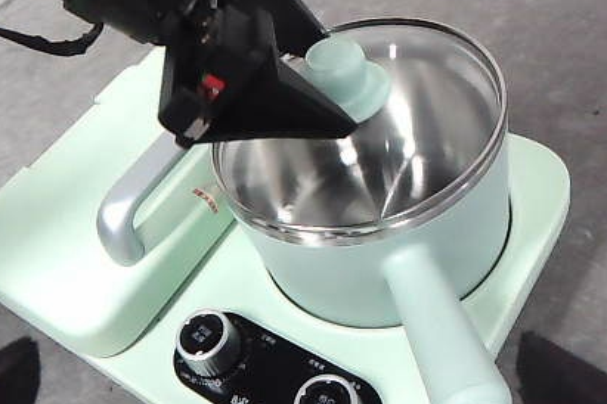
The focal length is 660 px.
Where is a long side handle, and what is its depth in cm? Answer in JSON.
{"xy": [437, 338], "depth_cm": 28.7}
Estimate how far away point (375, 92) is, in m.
0.325
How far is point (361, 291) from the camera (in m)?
0.337
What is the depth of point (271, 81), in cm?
28.7
